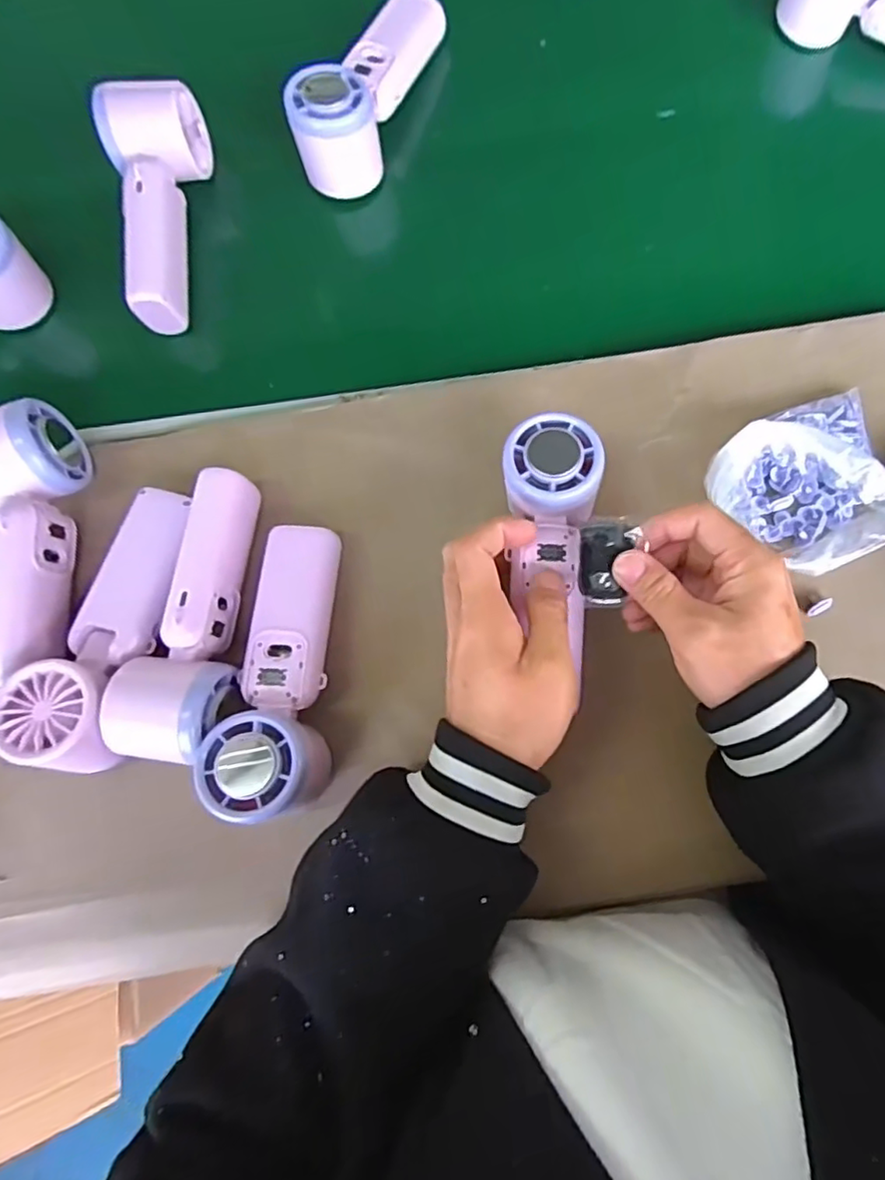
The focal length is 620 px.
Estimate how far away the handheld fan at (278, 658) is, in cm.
34.6
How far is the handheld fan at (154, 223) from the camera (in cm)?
41.3
